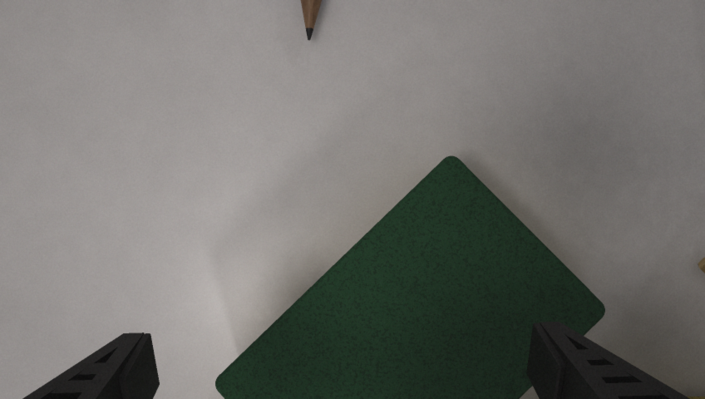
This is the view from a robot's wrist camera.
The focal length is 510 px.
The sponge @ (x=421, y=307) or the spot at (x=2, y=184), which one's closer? Going with the sponge @ (x=421, y=307).
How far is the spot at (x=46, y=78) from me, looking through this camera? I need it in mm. 219 mm, roughly.
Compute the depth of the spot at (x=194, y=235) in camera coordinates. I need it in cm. 21.1 cm or so.
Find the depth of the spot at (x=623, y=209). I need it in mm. Approximately 204 mm.
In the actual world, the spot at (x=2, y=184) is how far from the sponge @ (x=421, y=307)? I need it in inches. That's roughly 7.1 in.
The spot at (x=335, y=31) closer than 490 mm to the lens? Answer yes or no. Yes.
